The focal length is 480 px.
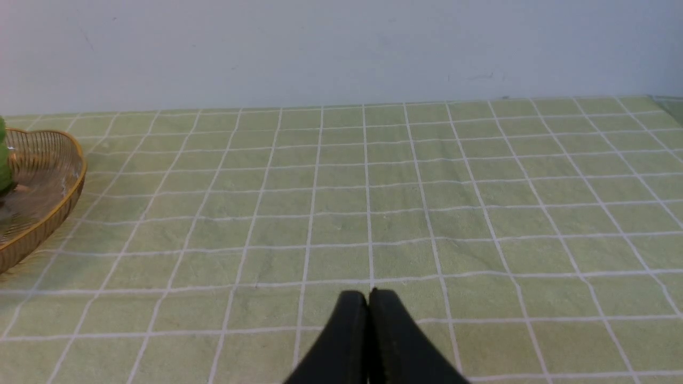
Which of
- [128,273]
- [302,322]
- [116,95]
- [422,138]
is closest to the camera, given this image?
[302,322]

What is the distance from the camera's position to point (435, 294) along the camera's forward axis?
317 mm

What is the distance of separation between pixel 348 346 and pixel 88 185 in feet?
1.45

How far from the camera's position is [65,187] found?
42.8 centimetres

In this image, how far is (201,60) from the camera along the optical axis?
540mm

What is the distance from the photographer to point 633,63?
21.08 inches

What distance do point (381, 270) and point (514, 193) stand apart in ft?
0.47

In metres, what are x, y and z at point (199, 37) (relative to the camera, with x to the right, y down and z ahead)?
(-0.164, -0.176, 0.524)

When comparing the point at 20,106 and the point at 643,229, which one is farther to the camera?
the point at 20,106

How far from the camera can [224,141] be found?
51.0 centimetres

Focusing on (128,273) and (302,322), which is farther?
(128,273)

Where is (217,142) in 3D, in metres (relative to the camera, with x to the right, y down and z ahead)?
(-0.140, -0.062, 0.508)

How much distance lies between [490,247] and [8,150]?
0.45 m

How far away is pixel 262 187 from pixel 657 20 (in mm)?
441

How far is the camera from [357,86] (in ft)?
1.83

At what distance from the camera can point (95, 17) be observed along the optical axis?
51.2 centimetres

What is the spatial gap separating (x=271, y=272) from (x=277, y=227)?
0.05 m

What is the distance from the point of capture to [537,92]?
1.833ft

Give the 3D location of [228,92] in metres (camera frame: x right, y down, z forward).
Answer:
(-0.144, -0.127, 0.563)

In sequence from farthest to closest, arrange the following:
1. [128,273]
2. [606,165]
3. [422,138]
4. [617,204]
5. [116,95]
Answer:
[116,95], [422,138], [606,165], [617,204], [128,273]

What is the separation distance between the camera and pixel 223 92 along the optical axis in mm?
563

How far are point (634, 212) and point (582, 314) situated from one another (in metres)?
0.13

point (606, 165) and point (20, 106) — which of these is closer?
point (606, 165)
